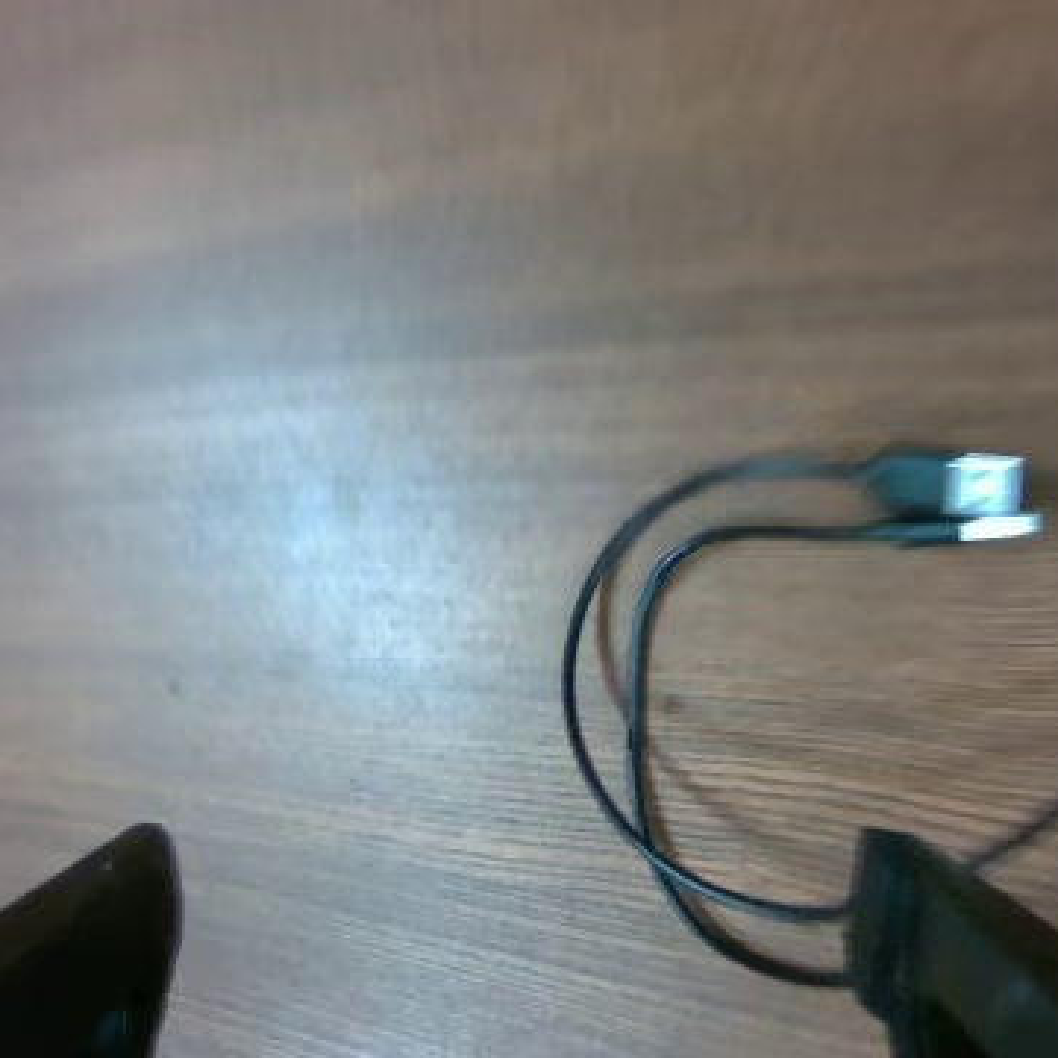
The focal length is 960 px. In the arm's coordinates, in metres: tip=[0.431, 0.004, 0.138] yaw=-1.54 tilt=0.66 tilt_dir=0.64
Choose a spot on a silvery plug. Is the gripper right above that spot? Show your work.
Silvery plug: pixel (956, 489)
Going straight down, the gripper lands at: (782, 727)
Error right in the picture ≈ 0.041 m
Error up in the picture ≈ 0.056 m
Picture right, in the arm's axes = (cos(yaw), sin(yaw)) = (cos(-1.54), sin(-1.54)) = (0.031, -1.000)
Picture up, in the arm's axes = (-sin(yaw), cos(yaw)) = (1.000, 0.031)
Move = error right × picture right + error up × picture up = 0.041 × (0.031, -1.000) + 0.056 × (1.000, 0.031) = (0.057, -0.039) m
Goal = tip + move = (0.431, 0.004) + (0.057, -0.039) = (0.488, -0.035) m
Length of the move = √(0.057² + (-0.039)²) = 0.069 m
Lined up (within 0.02 m)? 0.069 ≥ 0.02, so no
